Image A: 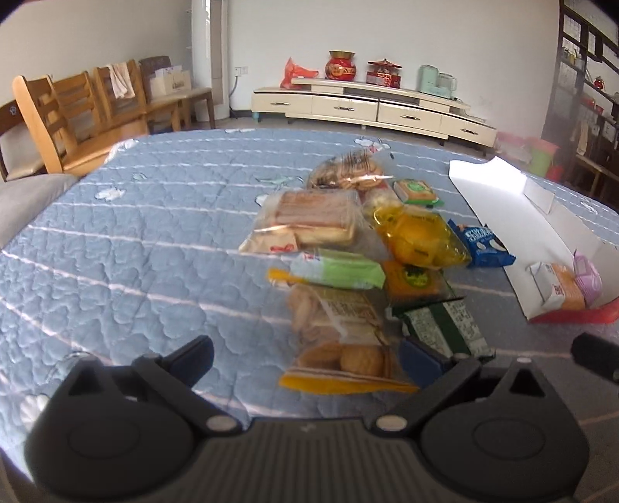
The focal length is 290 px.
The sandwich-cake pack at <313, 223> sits 0.222 meters from the camera.
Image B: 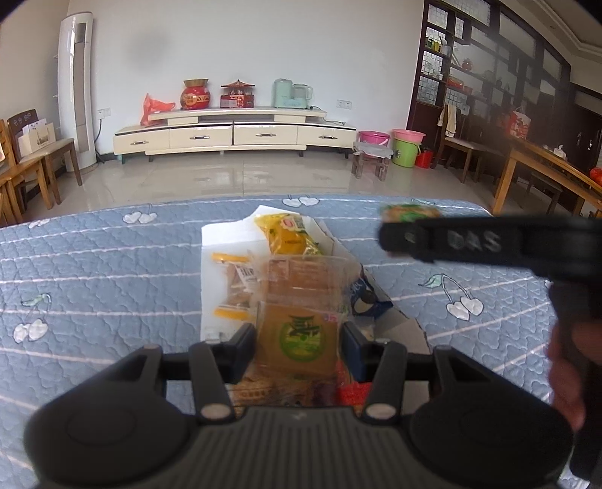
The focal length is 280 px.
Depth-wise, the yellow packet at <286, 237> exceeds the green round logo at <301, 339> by 0.161 meters.
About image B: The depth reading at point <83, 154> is 1.957 meters.
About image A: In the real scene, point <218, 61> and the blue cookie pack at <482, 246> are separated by 2.942 meters, point to point.
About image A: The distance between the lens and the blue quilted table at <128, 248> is 0.244 meters.
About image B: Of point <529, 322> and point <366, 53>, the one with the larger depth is point <366, 53>.
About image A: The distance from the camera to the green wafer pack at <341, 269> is 0.176 meters.
